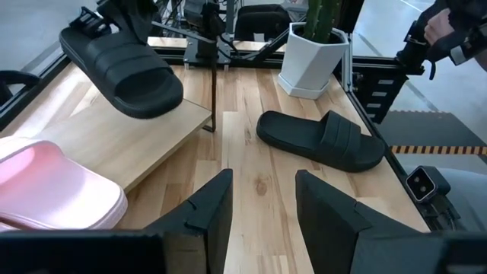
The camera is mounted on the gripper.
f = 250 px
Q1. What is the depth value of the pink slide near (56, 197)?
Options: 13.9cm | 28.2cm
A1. 28.2cm

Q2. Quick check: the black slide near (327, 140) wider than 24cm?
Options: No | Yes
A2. No

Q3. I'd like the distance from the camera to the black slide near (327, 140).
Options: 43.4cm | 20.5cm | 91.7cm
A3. 43.4cm

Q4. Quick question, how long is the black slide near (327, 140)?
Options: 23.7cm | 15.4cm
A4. 23.7cm

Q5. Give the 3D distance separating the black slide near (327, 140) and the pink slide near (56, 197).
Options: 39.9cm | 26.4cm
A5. 39.9cm

